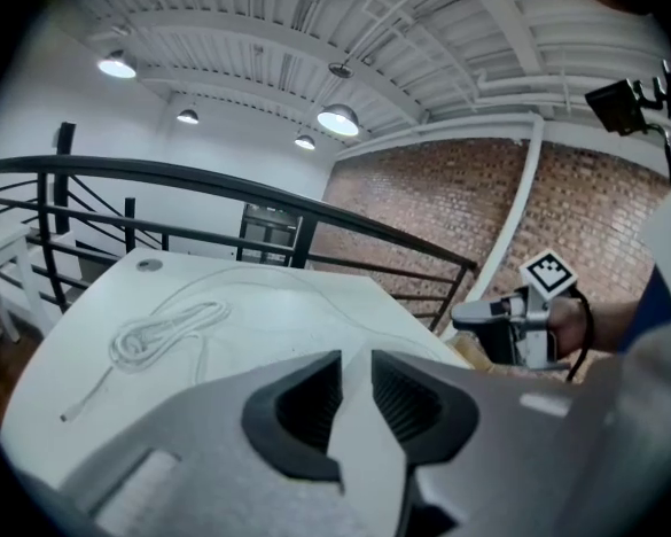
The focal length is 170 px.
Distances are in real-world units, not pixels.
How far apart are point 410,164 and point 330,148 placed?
11.436ft

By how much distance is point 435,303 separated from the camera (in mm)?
1753

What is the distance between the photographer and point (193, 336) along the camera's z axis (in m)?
0.215

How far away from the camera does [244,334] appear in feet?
0.865

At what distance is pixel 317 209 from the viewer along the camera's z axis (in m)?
0.675

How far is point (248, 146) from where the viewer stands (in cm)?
387.8

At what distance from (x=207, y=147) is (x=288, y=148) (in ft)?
7.335

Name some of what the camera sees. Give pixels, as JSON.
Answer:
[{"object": "coil", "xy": [164, 328]}]

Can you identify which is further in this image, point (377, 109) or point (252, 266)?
point (377, 109)

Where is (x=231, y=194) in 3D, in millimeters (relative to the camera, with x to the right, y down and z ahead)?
(-382, -267, 554)

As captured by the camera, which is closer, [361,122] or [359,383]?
[359,383]

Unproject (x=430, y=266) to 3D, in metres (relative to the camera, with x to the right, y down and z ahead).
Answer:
(1.146, -0.020, 1.906)

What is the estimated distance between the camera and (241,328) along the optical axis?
272mm

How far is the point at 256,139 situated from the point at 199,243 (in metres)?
3.136

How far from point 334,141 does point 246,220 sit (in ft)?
11.916

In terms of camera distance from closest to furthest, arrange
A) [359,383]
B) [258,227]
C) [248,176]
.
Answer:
[359,383] < [248,176] < [258,227]

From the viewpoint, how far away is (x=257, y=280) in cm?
43.2

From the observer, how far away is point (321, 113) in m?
1.541
